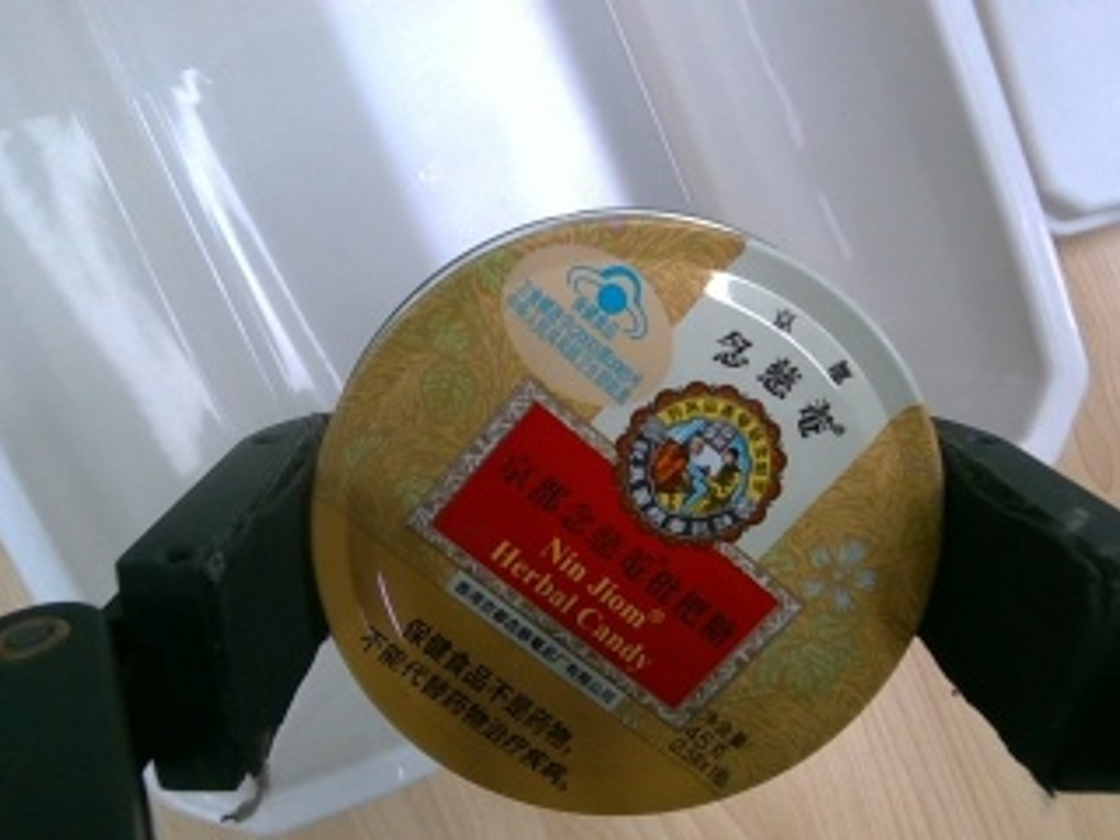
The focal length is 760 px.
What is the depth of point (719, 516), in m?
0.08
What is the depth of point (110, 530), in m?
0.24
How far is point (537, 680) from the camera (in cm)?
8.3
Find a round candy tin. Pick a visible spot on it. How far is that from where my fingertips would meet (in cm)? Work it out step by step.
Where the fingertips would meet: at (611, 478), depth ≈ 11.2 cm
Round candy tin: at (628, 509), depth ≈ 7.9 cm
Forward = object depth - fingertip depth = 7.9 - 11.2 = -3.3 cm
Right of the fingertips ≈ -0.1 cm
Down from the fingertips ≈ 0.1 cm
Distance = sqrt(forward^2 + right^2 + down^2) = sqrt((-3.3)^2 + (-0.1)^2 + 0.1^2) = 3.3 cm
